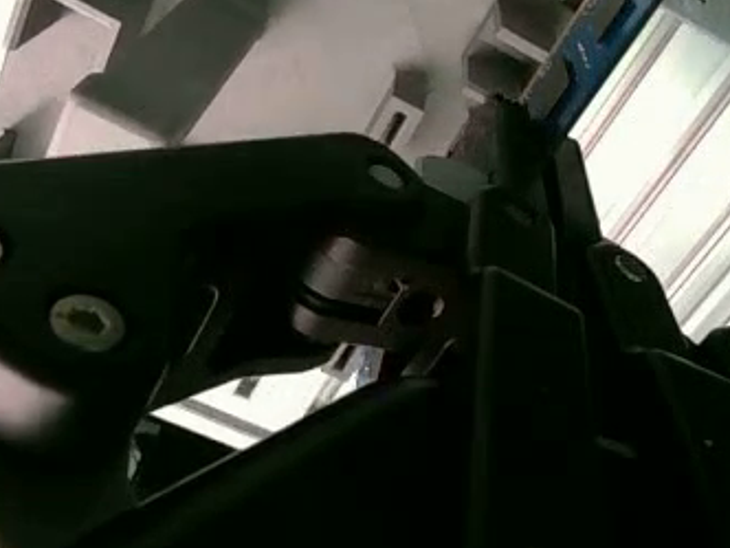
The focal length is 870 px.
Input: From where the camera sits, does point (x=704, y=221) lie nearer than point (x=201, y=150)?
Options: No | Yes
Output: No
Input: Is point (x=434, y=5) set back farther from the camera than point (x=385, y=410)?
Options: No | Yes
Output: Yes
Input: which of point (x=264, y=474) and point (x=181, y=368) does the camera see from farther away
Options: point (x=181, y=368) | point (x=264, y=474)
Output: point (x=181, y=368)
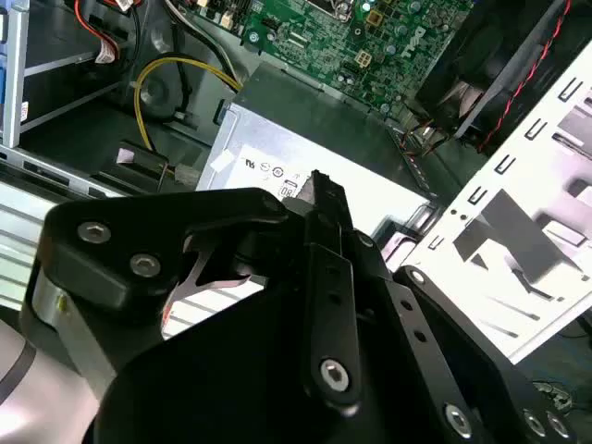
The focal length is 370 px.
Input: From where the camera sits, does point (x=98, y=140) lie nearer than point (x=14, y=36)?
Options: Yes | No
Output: No
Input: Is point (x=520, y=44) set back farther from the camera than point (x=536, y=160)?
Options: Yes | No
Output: No
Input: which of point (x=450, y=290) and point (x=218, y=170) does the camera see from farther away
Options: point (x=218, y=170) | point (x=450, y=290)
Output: point (x=450, y=290)
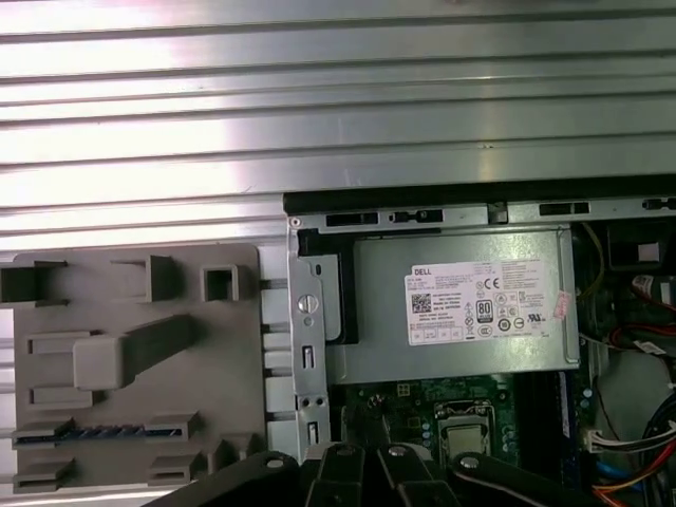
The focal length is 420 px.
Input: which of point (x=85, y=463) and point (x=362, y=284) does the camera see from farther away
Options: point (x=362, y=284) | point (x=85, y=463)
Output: point (x=85, y=463)
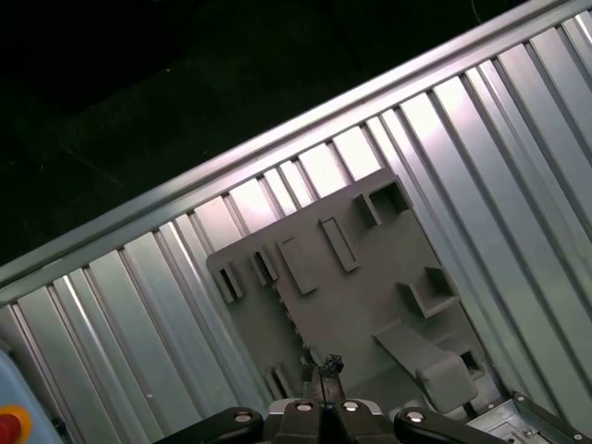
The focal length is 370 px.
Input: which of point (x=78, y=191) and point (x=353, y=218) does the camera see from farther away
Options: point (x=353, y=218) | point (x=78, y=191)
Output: point (x=78, y=191)
